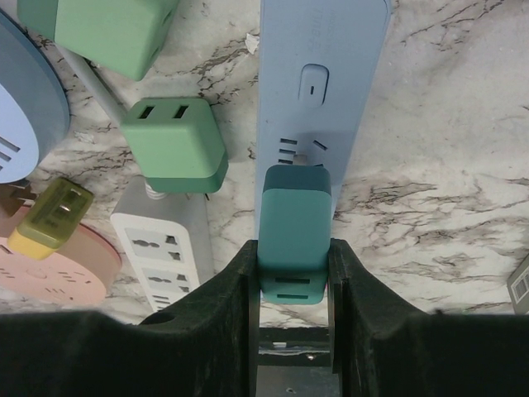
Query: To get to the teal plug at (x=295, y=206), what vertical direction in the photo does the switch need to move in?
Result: Down
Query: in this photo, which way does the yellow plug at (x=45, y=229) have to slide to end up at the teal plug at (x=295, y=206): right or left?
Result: Right
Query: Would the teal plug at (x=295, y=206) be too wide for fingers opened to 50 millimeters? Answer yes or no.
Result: No
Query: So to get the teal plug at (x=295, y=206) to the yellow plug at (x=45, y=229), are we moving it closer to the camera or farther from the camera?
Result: Farther
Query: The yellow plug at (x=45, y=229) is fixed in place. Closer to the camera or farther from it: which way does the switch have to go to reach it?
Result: Farther
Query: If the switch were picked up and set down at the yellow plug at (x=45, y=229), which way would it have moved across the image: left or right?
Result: Left
